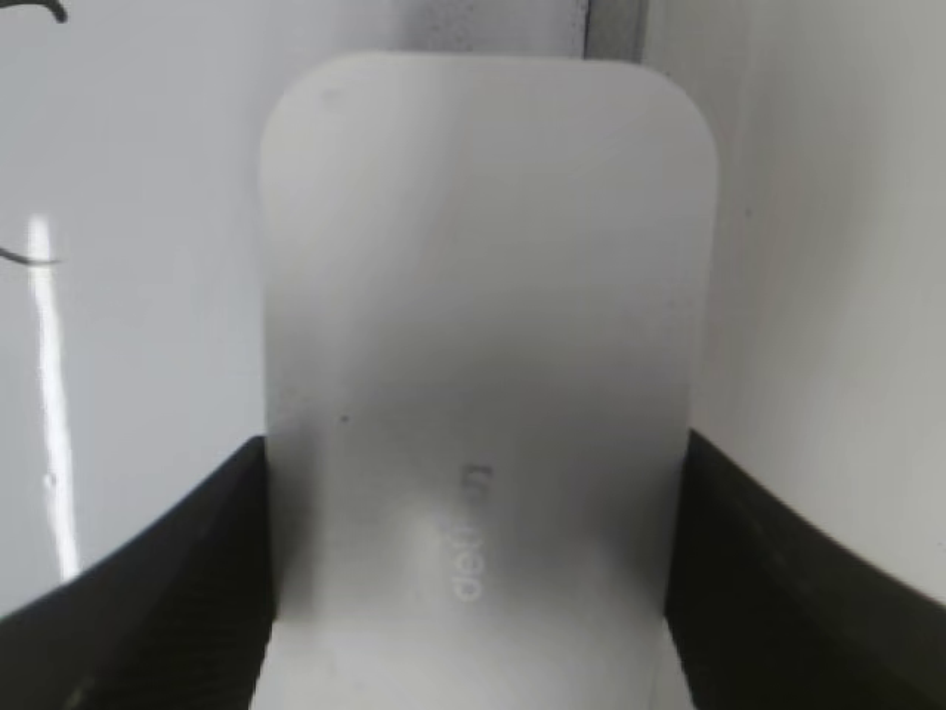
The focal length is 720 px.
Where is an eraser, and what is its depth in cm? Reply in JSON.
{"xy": [482, 327], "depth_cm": 10.8}
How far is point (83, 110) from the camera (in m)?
0.183
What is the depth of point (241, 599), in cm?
9.4
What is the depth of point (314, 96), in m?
0.104
